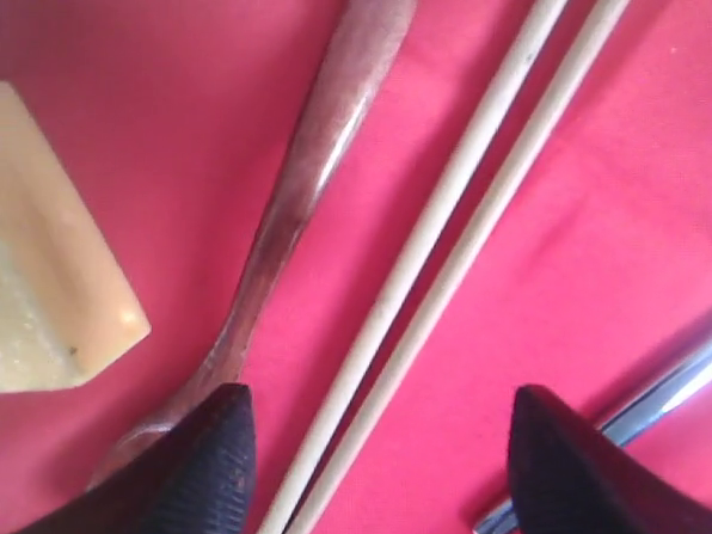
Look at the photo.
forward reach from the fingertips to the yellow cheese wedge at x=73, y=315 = 23 millimetres
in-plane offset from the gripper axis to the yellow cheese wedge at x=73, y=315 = left by 71 millimetres, then up by 15 millimetres
